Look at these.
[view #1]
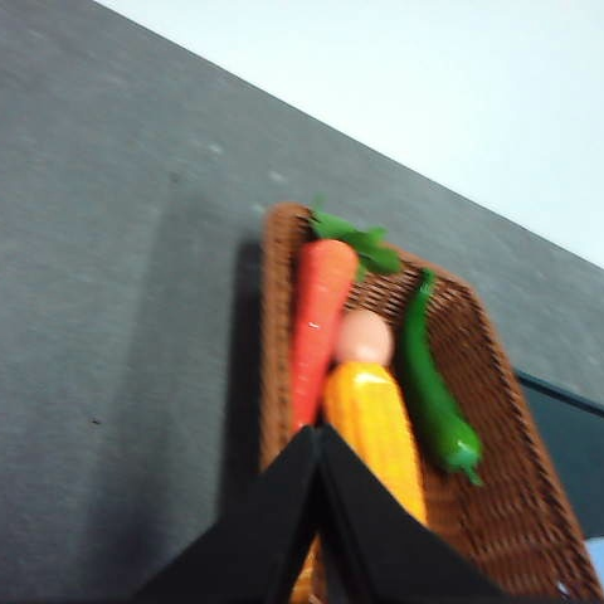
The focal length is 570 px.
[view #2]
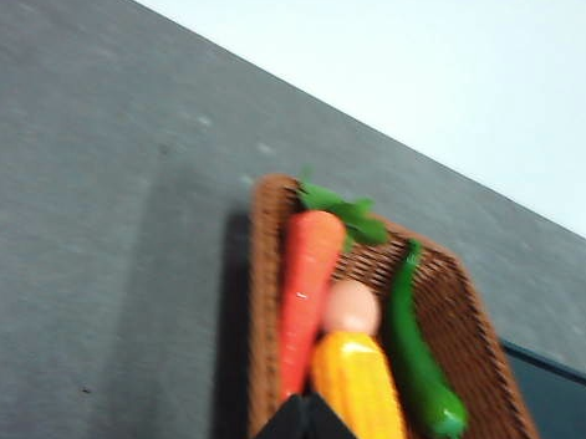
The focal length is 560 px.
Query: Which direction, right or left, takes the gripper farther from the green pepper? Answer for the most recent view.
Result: left
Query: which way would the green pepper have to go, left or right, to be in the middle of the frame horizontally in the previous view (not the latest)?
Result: left
